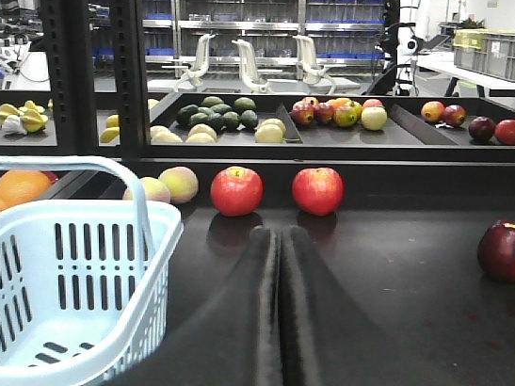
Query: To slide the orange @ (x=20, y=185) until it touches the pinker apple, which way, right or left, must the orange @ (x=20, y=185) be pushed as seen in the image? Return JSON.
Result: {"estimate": "right"}
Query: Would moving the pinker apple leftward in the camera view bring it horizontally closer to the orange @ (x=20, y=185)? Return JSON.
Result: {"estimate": "yes"}
